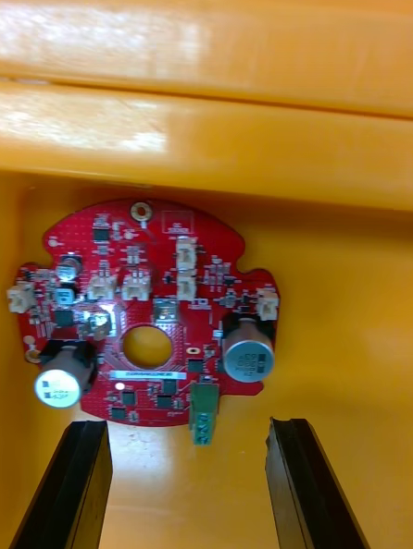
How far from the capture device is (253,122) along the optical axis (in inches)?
2.36

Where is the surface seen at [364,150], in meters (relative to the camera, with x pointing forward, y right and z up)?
(0.061, 0.027, 0.021)

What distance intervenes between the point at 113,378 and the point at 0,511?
6.8 centimetres

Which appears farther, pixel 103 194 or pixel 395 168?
pixel 103 194

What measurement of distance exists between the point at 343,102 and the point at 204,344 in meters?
0.09

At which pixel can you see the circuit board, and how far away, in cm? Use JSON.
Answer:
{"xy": [145, 298], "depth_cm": 11.6}

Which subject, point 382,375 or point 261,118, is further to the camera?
point 382,375

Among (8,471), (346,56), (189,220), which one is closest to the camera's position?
(346,56)

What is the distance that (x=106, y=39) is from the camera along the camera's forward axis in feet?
0.19

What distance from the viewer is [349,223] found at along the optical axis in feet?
0.41

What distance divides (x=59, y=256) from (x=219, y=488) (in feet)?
0.38

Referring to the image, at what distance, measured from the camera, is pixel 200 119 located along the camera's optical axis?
6.0cm

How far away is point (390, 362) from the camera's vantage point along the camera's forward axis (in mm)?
140

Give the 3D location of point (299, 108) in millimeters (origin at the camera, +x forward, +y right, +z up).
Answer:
(60, 16, 28)

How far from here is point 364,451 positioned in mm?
150

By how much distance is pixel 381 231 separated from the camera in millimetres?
127

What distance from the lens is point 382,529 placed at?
0.16 meters

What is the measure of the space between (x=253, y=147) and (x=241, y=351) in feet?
0.23
